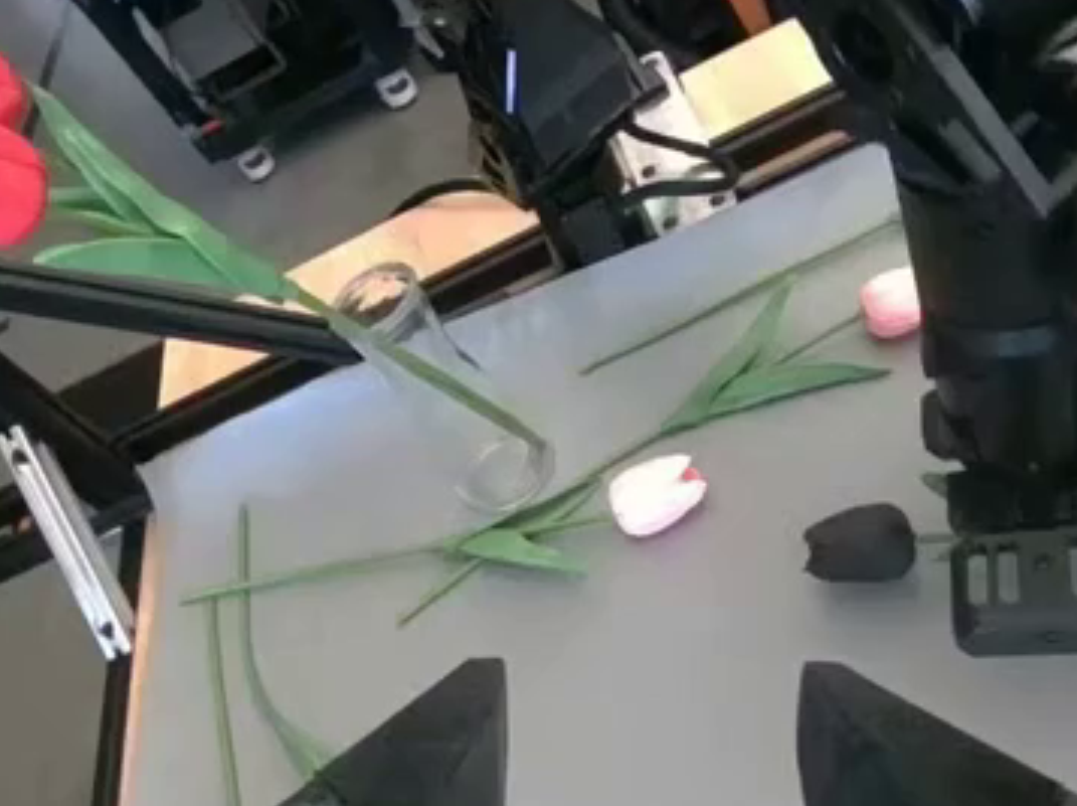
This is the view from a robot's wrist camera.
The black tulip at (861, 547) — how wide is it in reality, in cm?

4.5 cm.

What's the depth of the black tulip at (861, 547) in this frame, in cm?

41.4 cm.

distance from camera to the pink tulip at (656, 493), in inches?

18.7 in.

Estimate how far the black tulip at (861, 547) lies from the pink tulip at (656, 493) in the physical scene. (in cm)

10.5 cm.

